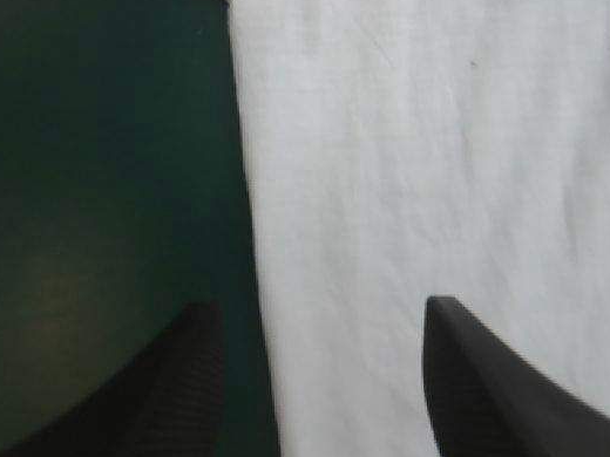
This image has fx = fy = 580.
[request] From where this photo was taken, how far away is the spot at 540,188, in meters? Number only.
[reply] 0.201
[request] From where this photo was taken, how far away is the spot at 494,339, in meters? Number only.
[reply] 0.098
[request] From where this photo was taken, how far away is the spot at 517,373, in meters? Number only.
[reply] 0.087
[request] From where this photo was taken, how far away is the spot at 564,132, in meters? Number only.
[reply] 0.201
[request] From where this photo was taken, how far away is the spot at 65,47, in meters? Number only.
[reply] 0.205
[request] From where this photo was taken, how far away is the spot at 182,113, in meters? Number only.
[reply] 0.206
